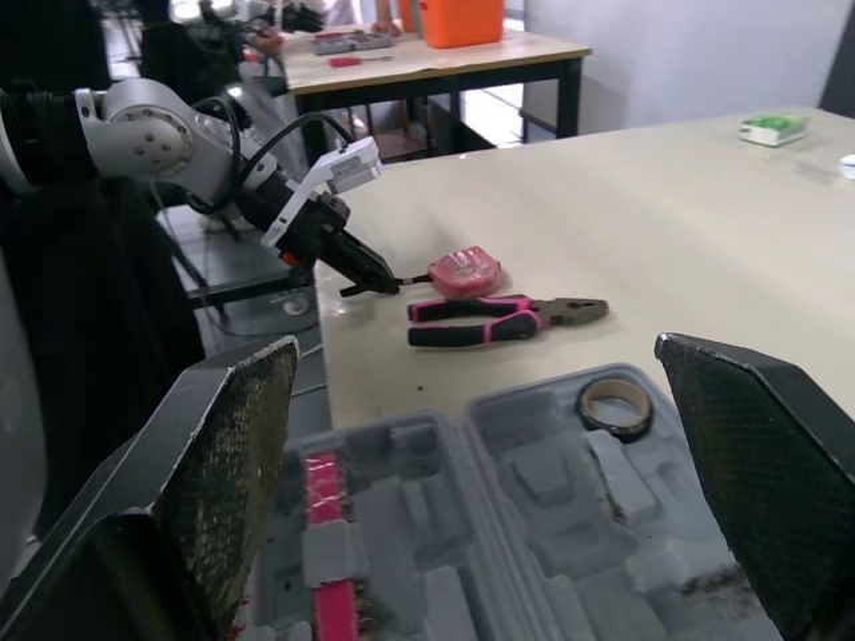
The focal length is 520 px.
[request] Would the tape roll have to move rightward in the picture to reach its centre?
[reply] No.
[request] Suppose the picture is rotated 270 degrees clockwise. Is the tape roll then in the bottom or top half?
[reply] Top.
